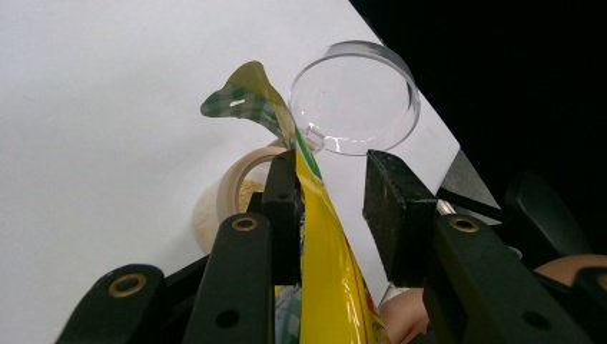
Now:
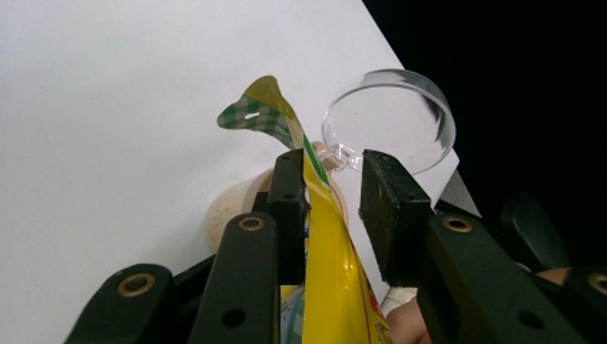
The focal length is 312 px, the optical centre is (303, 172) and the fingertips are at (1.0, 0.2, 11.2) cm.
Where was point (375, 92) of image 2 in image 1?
[341, 62]
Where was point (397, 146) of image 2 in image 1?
[368, 122]
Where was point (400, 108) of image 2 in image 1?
[367, 79]
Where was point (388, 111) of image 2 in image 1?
[356, 85]
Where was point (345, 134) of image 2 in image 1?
[314, 110]
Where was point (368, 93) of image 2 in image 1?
[334, 64]
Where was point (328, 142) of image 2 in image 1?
[298, 121]
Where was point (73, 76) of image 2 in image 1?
[56, 85]
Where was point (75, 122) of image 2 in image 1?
[59, 128]
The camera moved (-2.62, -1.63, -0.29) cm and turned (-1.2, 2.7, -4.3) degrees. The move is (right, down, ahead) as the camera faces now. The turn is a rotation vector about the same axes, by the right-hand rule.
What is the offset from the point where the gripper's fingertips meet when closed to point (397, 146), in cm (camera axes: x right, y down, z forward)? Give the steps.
In image 1: (368, 122)
Lens distortion: small
Corrected for the turn = (368, 122) rotated by (1.2, -2.7, 4.3) degrees = (357, 120)
Disparity in x = 357 - 397 = -40 px
Pixels from centre = 357 - 303 = 54 px
Depth = (focal length × move right - pixels from centre × move ahead) / disparity = (312 × (-2.62) - 54 × (-0.29)) / (-40) = (-817.44 - (-15.66)) / (-40) = -801.78 / (-40) = 20.0 cm
Right of the camera = (x - centre x) × depth / focal length = (397 - 303) × 20.0 / 312 = 6.0 cm
Down from the camera = (y - centre y) × depth / focal length = (146 - 172) × 20.0 / 312 = -1.7 cm
From the fingertips = (right, down, depth) - fingertips = (6.0, -1.7, 20.0) - (1.0, 0.2, 11.2) = (5.0, -1.9, 8.8) cm
If I closed now, would that point be between the fingertips? no
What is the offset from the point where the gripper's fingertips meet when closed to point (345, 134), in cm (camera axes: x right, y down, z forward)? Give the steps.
In image 1: (314, 110)
Lens distortion: small
Corrected for the turn = (314, 110) rotated by (1.2, -2.7, 4.3) degrees = (304, 104)
Disparity in x = 304 - 345 = -41 px
Pixels from centre = 304 - 303 = 1 px
Depth = (focal length × move right - pixels from centre × move ahead) / disparity = (312 × (-2.62) - 1 × (-0.29)) / (-41) = (-817.44 - (-0.29)) / (-41) = -817.15 / (-41) = 19.9 cm
Right of the camera = (x - centre x) × depth / focal length = (345 - 303) × 19.9 / 312 = 2.7 cm
Down from the camera = (y - centre y) × depth / focal length = (134 - 172) × 19.9 / 312 = -2.4 cm
From the fingertips = (right, down, depth) - fingertips = (2.7, -2.4, 19.9) - (1.0, 0.2, 11.2) = (1.7, -2.6, 8.7) cm
If I closed now, would that point be between the fingertips? no
